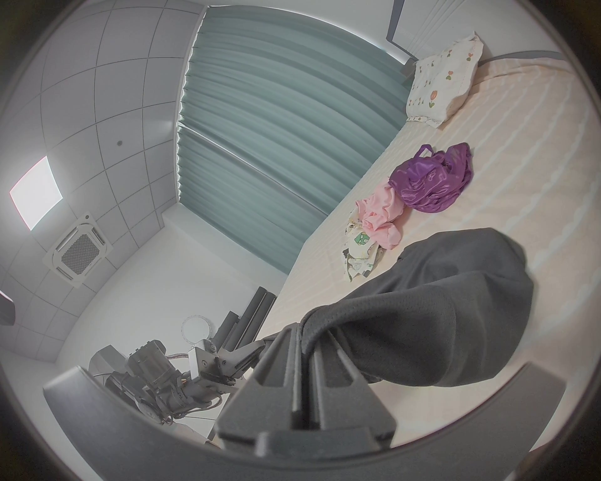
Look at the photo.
Question: Give an estimate of the distance between the point at (295, 251) and the point at (154, 218). Use m. No need to be exact.
Answer: about 2.7 metres

Question: Tell me how far into the scene the point at (245, 106) sits, measured from the camera. Use m. No need to be exact.
Answer: about 1.4 metres

Question: From the camera, how far is the point at (192, 276) in m? No need to be exact.
Answer: about 2.6 metres

Question: depth check: the point at (232, 345) vs the point at (154, 218), which is farther
Answer: the point at (154, 218)

Question: Please estimate how far the point at (192, 276) lies from the point at (191, 225). Use m. No need to be exact.
Answer: about 0.9 metres

